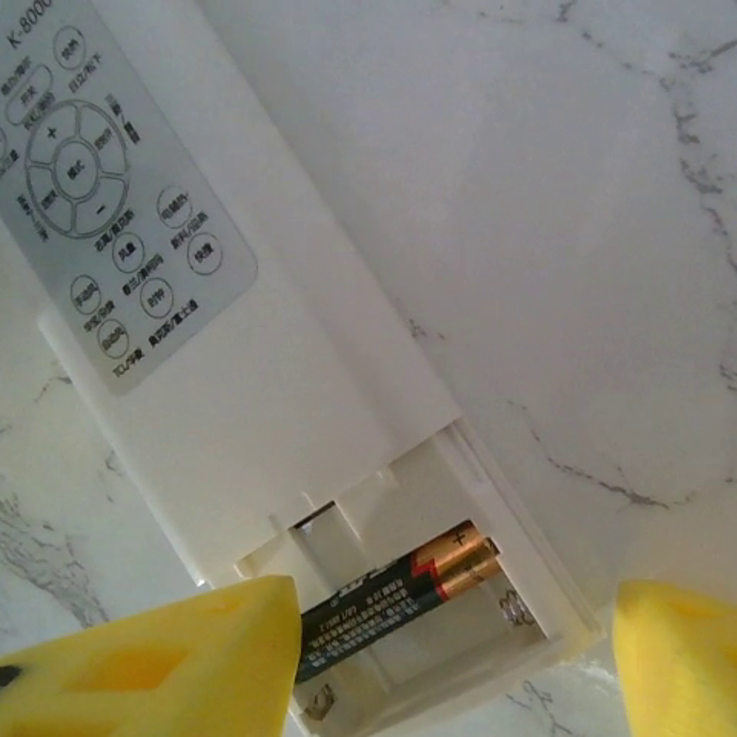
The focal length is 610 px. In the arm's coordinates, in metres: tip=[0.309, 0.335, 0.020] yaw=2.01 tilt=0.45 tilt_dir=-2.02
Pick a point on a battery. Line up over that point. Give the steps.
Battery: at (384, 599)
Going straight down, the gripper lands at: (457, 606)
Error right in the image ≈ -0.010 m
Error up in the image ≈ 0.002 m
Image right, in the arm's axes = (cos(yaw), sin(yaw)) = (cos(2.01), sin(2.01)) = (-0.425, 0.905)
Image up, in the arm's axes = (-sin(yaw), cos(yaw)) = (-0.905, -0.425)
Move = error right × image right + error up × image up = -0.010 × (-0.425, 0.905) + 0.002 × (-0.905, -0.425) = (0.002, -0.010) m
Target = tip + move = (0.309, 0.335) + (0.002, -0.010) = (0.311, 0.325) m
Length of the move = √(0.002² + (-0.010)²) = 0.010 m
Lined up before the move (within 0.02 m)? 0.010 < 0.02, so yes
